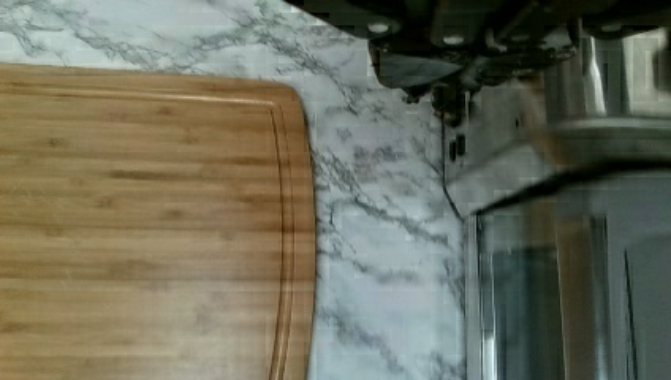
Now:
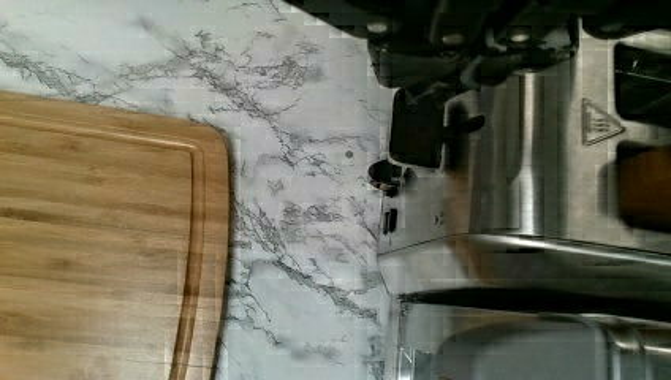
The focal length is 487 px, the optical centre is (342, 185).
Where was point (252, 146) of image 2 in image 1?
[318, 100]
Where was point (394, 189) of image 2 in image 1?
[458, 119]
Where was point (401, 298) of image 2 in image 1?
[476, 213]
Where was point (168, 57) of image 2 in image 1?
[234, 27]
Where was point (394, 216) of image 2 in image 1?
[462, 141]
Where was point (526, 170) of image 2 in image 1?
[593, 63]
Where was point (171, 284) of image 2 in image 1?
[270, 224]
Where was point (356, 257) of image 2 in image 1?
[423, 190]
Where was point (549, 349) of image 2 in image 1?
[646, 188]
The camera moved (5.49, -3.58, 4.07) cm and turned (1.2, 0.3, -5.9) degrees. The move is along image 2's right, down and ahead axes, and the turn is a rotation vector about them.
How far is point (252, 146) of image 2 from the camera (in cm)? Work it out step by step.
Same point in image 1: (318, 100)
Lens distortion: small
Corrected for the turn = (318, 100) rotated by (-1.2, -0.3, 5.9) degrees = (324, 108)
Disparity in x = 324 - 252 = 72 px
Pixels from centre = 324 - 342 = -18 px
Depth = (focal length * move right - pixels from centre * move ahead) / disparity = (487 * 5.49 - (-18) * 4.07) / 72 = (2673.63 - (-73.26)) / 72 = 2746.89 / 72 = 38.2 cm
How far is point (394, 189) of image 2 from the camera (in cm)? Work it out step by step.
Same point in image 1: (458, 119)
Lens distortion: small
Corrected for the turn = (458, 119) rotated by (-1.2, -0.3, 5.9) degrees = (461, 142)
Disparity in x = 461 - 394 = 67 px
Pixels from centre = 461 - 342 = 119 px
Depth = (focal length * move right - pixels from centre * move ahead) / disparity = (487 * 5.49 - 119 * 4.07) / 67 = (2673.63 - 484.33) / 67 = 2189.3 / 67 = 32.7 cm
